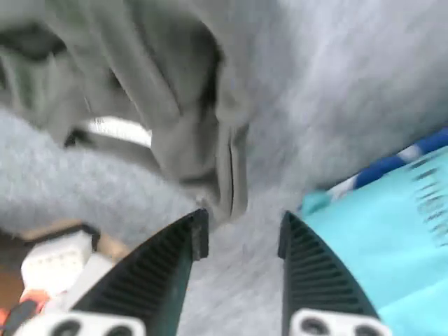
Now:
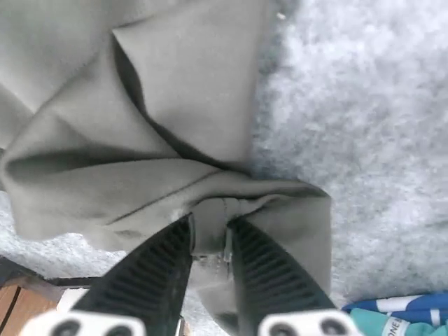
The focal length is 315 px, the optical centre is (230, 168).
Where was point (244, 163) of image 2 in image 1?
[185, 19]
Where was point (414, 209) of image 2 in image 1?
[330, 59]
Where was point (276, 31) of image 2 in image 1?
out of view
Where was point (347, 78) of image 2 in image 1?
out of view
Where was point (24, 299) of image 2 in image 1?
out of view
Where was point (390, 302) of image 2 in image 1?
[339, 185]
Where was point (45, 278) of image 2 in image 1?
[12, 235]
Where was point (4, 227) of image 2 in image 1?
out of view
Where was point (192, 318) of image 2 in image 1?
hidden
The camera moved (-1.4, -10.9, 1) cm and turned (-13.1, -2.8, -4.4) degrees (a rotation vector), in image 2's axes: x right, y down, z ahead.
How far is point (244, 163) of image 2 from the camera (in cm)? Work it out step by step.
Match in image 1: (185, 19)
Lens distortion: small
With the camera's turn undone = (185, 19) rotated by (13.1, 2.8, 4.4) degrees = (211, -84)
Parallax in y = -84 - 163 = -247 px
Pixels from centre = -84 - 168 = -252 px
Depth = (focal length · move down - pixels from centre · move ahead) / parallax = (315 · (-10.9) - (-252) · 1) / (-247) = (-3433.5 - (-252)) / (-247) = -3181.5 / (-247) = 12.9 cm
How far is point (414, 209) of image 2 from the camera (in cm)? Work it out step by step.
Match in image 1: (330, 59)
Lens distortion: small
With the camera's turn undone = (330, 59) rotated by (13.1, 2.8, 4.4) degrees = (372, -23)
Parallax in y = -23 - 209 = -232 px
Pixels from centre = -23 - 168 = -191 px
Depth = (focal length · move down - pixels from centre · move ahead) / parallax = (315 · (-10.9) - (-191) · 1) / (-232) = (-3433.5 - (-191)) / (-232) = -3242.5 / (-232) = 14.0 cm
